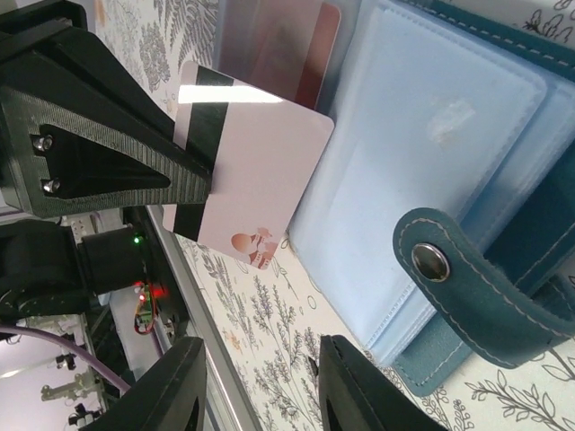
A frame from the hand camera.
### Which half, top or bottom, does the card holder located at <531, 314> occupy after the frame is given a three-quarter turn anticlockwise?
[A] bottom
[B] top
[A] bottom

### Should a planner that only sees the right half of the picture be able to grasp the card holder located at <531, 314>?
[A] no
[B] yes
[B] yes

